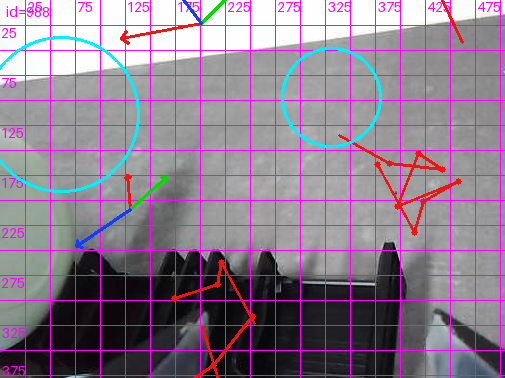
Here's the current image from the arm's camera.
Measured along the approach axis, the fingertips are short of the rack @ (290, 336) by 0.261 m.
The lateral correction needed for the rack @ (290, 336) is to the left.
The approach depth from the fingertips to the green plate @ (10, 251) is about 0.231 m.
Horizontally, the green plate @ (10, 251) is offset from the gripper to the left.
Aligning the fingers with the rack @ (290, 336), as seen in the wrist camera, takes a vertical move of 0.180 m down.
